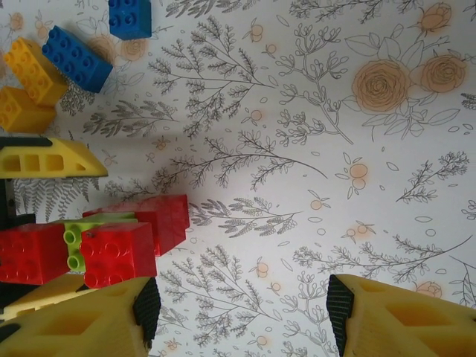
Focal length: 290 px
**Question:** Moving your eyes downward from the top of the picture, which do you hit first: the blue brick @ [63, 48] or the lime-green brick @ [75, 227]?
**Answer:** The blue brick.

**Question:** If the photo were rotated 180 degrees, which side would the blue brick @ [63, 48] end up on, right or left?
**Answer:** Right.

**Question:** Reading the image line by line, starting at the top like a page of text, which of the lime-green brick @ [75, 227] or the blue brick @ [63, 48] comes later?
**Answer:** The lime-green brick.

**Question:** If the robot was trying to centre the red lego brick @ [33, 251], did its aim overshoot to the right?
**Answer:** Yes.

